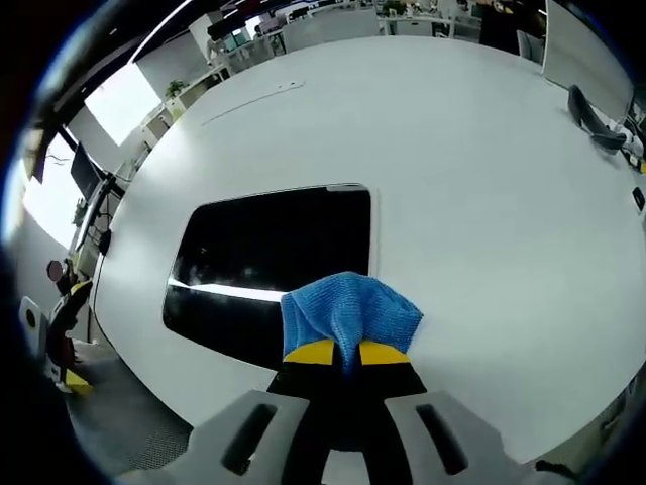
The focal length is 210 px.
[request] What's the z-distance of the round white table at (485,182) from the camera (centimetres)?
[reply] 15.5 centimetres
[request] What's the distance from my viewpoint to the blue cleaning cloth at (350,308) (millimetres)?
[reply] 101 millimetres
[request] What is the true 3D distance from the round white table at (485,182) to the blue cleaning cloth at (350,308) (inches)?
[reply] 6.7 inches
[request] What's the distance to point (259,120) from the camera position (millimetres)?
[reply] 309 millimetres
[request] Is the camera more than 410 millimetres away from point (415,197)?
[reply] No
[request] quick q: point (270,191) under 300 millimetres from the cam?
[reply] Yes
